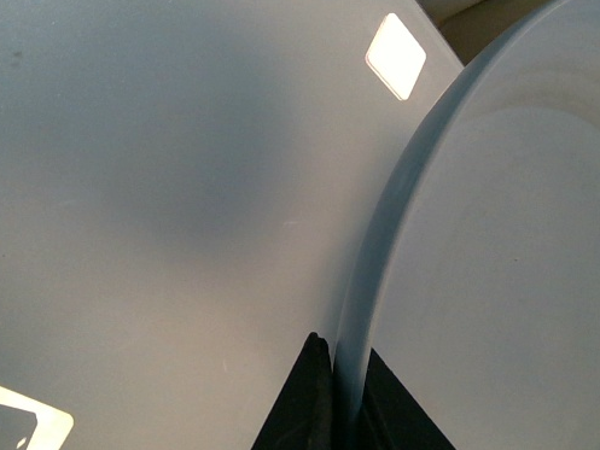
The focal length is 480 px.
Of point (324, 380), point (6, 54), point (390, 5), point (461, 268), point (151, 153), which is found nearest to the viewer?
point (324, 380)

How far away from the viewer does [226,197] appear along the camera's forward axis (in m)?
0.383

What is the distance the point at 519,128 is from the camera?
139 mm

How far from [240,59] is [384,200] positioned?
1.117 ft

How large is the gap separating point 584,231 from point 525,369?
50 mm

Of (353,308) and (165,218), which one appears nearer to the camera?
(353,308)

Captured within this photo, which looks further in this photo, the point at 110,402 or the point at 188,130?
the point at 188,130

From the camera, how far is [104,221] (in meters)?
0.324

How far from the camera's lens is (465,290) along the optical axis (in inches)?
5.20

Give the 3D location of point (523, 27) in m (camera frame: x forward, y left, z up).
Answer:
(0.110, -0.050, 0.044)

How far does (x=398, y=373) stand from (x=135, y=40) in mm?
317

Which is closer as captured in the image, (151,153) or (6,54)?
(6,54)

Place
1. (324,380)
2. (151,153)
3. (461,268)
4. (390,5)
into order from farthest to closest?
1. (390,5)
2. (151,153)
3. (461,268)
4. (324,380)

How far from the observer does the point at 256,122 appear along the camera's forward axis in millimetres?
405

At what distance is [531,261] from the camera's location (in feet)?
0.481

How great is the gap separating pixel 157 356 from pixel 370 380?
287mm

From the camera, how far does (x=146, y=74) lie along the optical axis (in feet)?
1.150

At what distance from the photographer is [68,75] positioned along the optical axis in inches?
12.48

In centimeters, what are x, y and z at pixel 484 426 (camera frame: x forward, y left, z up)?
(14.3, -5.6, -6.1)

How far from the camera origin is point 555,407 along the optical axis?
16.1 centimetres

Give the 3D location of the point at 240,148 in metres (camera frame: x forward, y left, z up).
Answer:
(0.394, 0.048, 0.062)

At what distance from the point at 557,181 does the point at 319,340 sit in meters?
0.101

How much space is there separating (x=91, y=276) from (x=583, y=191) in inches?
11.19
